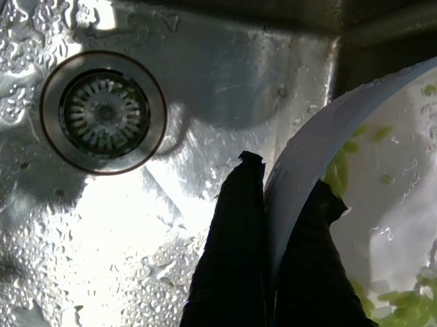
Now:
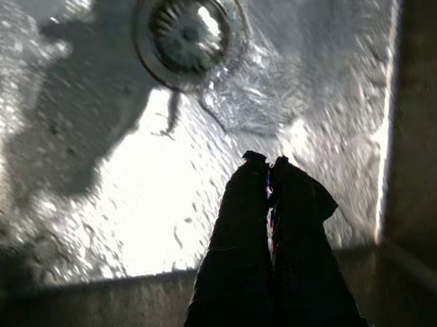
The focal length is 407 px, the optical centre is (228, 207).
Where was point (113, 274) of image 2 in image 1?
out of view
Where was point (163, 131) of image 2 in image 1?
[67, 214]
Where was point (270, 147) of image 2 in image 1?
[184, 244]
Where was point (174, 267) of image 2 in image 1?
out of view
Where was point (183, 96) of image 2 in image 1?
[94, 181]
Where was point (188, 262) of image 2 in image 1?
out of view
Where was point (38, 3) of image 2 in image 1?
out of view
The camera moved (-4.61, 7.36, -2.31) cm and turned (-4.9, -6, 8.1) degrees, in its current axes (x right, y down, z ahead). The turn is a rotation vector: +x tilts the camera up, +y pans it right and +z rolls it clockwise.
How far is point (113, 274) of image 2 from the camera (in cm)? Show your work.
Match in image 1: out of view, so can't triangulate
Depth ~ 47.3 cm
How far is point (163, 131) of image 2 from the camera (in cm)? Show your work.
Match in image 1: (67, 214)
Lens distortion: small
With the camera's turn undone = (67, 214) rotated by (4.9, 6, -8.1) degrees = (114, 199)
Disparity in y = 199 - 131 = 68 px
Pixels from centre = 199 - 207 = -8 px
Depth = (focal length * move down - pixels from centre * move ahead) / disparity = (407 * 7.36 - (-8) * (-2.31)) / 68 = (2995.52 - 18.48) / 68 = 2977.04 / 68 = 43.8 cm
